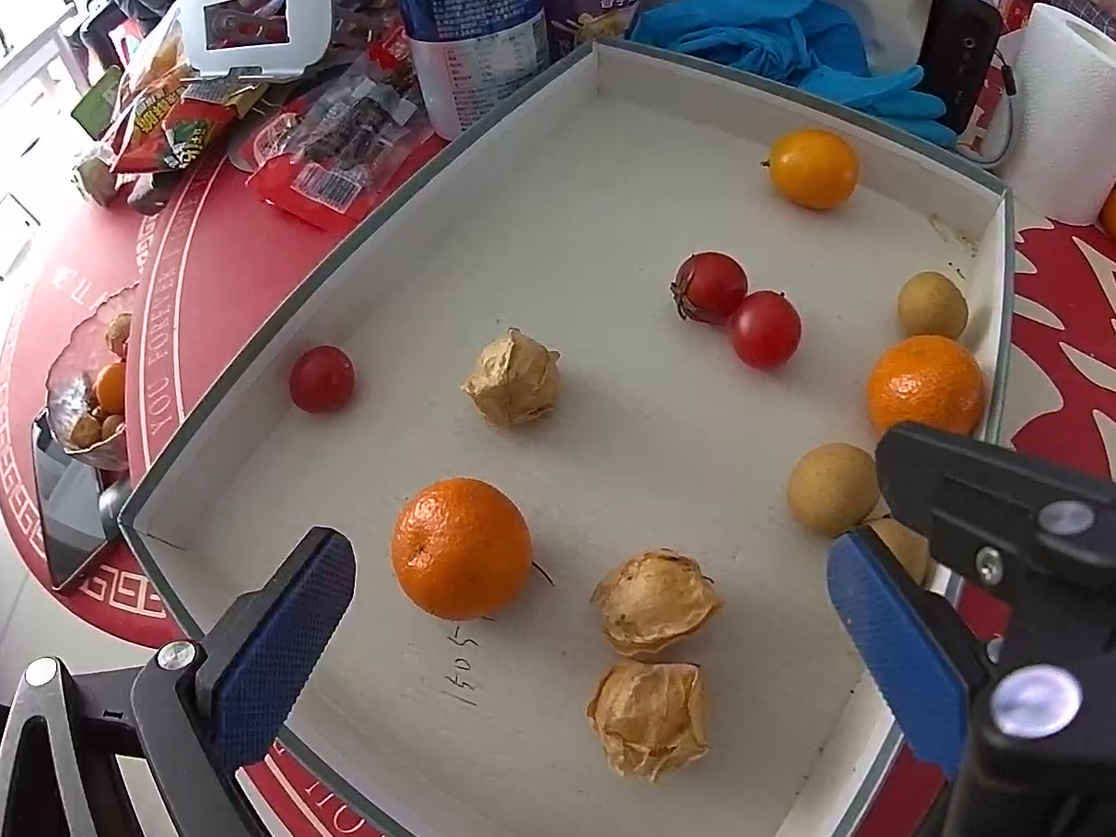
To tow the mandarin at (461, 547) farther from the yellow-orange citrus, which way should the robot drag it, right or left?
Left
Printing this photo line by line beginning at the top, would the yellow-orange citrus start printing earlier than the mandarin at (461, 547)?
Yes
Applying a synthetic depth-of-field filter focused right near the lens, which would lose more detail, the yellow-orange citrus or the mandarin at (461, 547)?
The yellow-orange citrus
If the arm carries something sideways from the single cherry tomato at (322, 377) to the husked physalis, which direction does it move across the picture, right or left?
Right
If both were the same real size, which would look smaller in the photo: the yellow-orange citrus or the mandarin at (461, 547)?
The yellow-orange citrus
Which way does the yellow-orange citrus travel if it's shoved outward, away from the photo's middle, left or right?
Right
